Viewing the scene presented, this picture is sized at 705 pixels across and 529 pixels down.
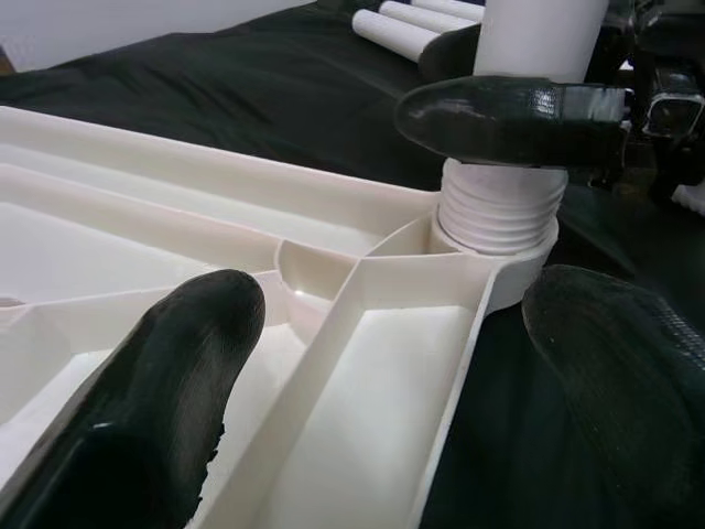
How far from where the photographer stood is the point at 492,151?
0.443 ft

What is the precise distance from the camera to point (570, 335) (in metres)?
0.084

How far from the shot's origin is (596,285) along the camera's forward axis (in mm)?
80

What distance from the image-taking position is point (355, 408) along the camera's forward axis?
0.170 meters

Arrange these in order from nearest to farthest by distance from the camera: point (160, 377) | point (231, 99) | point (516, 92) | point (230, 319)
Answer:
point (160, 377) → point (230, 319) → point (516, 92) → point (231, 99)

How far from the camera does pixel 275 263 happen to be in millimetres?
193

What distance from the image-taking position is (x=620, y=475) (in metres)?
0.070

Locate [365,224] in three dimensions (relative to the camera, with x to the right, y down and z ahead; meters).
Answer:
(0.003, -0.021, 0.233)

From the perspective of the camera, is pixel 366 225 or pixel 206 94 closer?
pixel 366 225

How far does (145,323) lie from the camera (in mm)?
72

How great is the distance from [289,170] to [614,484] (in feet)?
0.645

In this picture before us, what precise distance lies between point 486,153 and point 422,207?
0.256 feet

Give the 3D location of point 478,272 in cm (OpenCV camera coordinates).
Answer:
(4.9, 0.4, 18.2)

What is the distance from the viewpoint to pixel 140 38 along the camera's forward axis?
475 millimetres

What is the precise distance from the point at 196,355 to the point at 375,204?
0.538 ft

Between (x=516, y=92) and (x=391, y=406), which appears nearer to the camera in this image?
(x=516, y=92)

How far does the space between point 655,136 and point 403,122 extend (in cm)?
7.7

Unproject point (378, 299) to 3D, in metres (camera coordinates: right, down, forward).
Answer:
(0.008, 0.015, 0.193)

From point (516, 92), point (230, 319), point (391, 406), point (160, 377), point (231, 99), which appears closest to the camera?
point (160, 377)

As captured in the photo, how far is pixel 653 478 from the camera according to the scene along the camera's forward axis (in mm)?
64

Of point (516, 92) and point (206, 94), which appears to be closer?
point (516, 92)

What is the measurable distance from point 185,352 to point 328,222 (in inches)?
7.01

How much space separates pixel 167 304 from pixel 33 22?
50.9 cm
